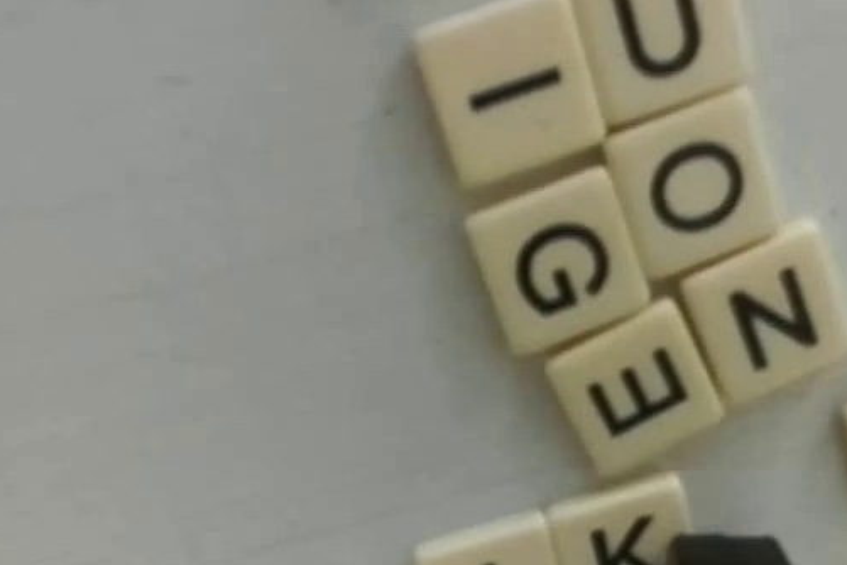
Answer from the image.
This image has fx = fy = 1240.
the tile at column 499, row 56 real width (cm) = 1.8
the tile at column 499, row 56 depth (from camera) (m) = 0.144
